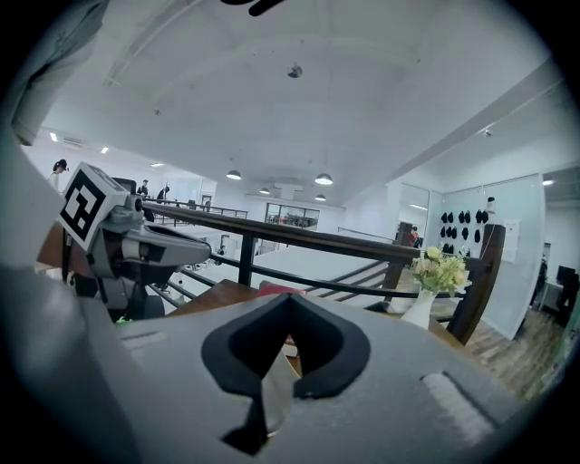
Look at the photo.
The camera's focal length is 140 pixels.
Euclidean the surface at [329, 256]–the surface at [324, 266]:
0.18 m
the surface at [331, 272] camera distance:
1.98 m
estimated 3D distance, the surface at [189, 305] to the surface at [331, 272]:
1.93 m
